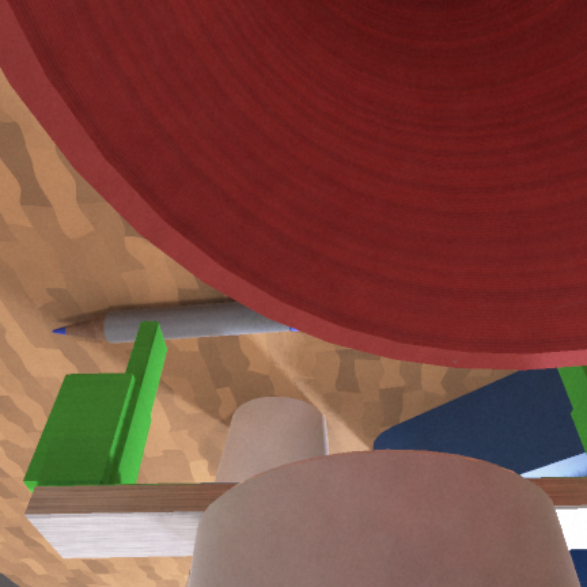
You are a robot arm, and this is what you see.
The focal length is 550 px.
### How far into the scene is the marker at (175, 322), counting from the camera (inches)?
8.5in

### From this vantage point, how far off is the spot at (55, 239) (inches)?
8.0in

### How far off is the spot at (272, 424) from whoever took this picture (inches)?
10.1in

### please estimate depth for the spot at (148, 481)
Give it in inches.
13.4in

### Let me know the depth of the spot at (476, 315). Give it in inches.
2.5in

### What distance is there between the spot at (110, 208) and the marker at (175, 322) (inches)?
2.0in

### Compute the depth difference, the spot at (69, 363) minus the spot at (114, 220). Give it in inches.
2.5in

